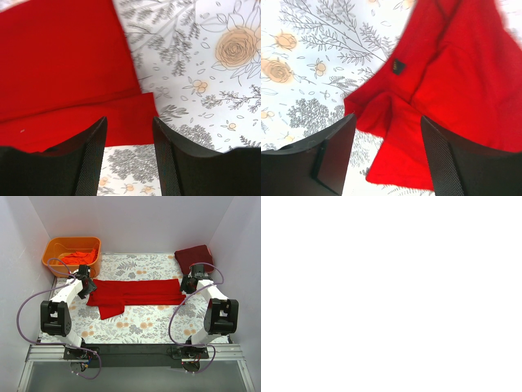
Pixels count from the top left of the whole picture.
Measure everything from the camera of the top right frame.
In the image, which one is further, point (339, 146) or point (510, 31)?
point (510, 31)

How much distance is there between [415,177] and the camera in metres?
0.280

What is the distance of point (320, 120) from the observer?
221 millimetres

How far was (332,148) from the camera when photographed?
0.092 metres

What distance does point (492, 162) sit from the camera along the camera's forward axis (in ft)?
0.153

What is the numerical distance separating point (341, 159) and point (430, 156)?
0.209ft

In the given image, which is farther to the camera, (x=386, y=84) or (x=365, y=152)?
(x=365, y=152)

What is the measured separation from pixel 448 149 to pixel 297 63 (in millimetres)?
187

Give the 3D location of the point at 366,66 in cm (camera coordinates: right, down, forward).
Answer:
(-2.7, -4.0, 19.7)

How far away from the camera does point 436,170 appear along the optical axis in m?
0.102

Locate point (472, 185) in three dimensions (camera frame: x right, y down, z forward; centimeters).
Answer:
(3.3, 3.4, 6.2)

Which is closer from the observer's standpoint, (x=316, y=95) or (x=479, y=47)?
(x=479, y=47)

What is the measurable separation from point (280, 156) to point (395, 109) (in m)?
0.165

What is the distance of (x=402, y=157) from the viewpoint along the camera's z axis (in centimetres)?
25.7

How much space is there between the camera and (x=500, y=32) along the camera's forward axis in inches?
7.13

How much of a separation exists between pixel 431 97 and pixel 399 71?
56 mm

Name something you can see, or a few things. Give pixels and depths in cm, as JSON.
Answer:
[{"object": "red cloth", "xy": [457, 73], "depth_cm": 19.7}, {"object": "small black label", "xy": [399, 67], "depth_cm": 19.3}]

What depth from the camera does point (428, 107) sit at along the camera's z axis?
21.6 centimetres
